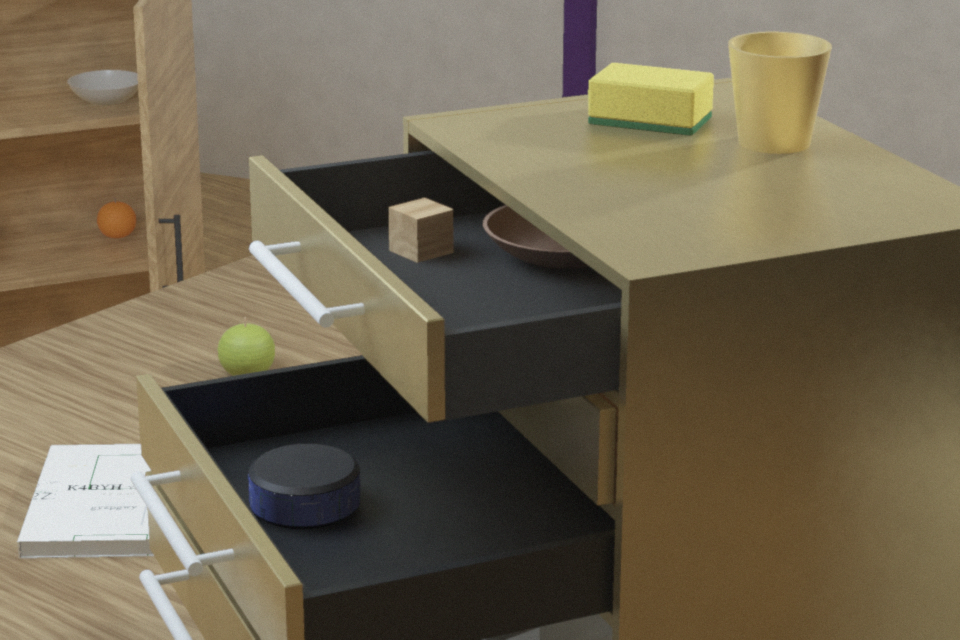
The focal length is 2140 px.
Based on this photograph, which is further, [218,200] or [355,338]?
[218,200]

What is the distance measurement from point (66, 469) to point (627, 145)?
0.722m

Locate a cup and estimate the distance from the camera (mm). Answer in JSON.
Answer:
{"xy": [777, 88], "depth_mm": 1627}

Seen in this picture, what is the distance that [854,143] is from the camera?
5.510ft

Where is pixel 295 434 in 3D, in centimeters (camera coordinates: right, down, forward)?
(-15.3, 9.5, 177.4)

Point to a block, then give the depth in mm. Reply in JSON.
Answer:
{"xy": [421, 230], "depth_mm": 1658}

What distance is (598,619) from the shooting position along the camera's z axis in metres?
1.662

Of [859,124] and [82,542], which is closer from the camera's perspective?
[82,542]

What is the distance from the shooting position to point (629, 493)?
145.8 cm

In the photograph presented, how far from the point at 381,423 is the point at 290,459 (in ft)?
0.525

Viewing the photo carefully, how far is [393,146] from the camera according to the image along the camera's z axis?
5.011 meters

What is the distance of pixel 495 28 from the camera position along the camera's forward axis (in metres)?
4.808

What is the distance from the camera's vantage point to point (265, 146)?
5144 mm

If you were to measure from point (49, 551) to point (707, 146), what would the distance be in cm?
72.7

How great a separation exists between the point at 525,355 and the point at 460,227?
35.1 cm

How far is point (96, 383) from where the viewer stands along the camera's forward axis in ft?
7.639

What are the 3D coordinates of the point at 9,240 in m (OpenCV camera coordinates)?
(-0.863, -0.146, 3.930)

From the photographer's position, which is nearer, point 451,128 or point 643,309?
point 643,309

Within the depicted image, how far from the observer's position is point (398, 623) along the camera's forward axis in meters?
1.441
